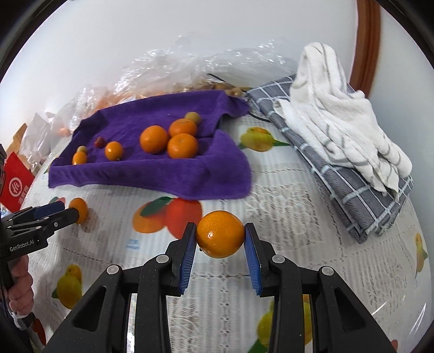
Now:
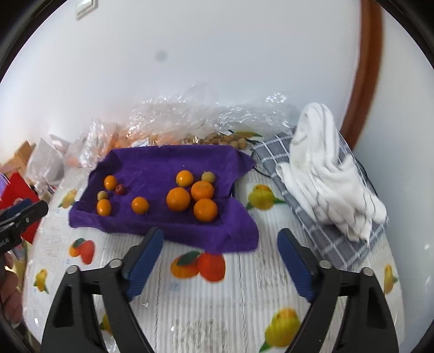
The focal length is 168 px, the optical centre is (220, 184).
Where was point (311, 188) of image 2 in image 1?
[318, 120]
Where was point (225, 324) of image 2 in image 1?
[195, 305]
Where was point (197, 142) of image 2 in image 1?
[185, 91]
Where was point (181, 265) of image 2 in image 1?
[145, 215]
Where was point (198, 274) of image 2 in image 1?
[165, 228]
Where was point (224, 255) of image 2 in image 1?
[202, 202]
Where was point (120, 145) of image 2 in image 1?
[108, 105]
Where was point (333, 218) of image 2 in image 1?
[352, 157]
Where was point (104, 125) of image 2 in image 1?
[94, 89]
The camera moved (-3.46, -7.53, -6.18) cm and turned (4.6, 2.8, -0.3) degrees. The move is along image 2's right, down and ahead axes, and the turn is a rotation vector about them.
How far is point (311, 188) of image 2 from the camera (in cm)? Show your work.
Same point in image 1: (318, 120)
Lens distortion: too large to triangulate
Depth by eye ≈ 25.6 cm
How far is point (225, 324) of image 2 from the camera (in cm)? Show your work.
Same point in image 1: (195, 305)
Lens distortion: too large to triangulate
Depth by eye ≈ 17.0 cm
